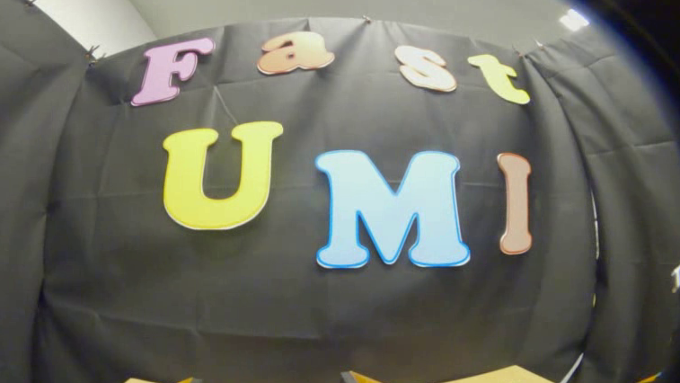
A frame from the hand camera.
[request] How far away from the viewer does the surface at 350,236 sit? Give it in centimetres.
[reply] 69.1 cm
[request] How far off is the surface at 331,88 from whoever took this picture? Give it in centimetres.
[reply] 86.8 cm
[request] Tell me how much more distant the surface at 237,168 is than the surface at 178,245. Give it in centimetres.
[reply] 10.3 cm
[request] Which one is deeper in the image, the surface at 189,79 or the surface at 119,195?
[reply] The surface at 189,79
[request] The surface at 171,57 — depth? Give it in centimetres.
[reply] 92.9 cm
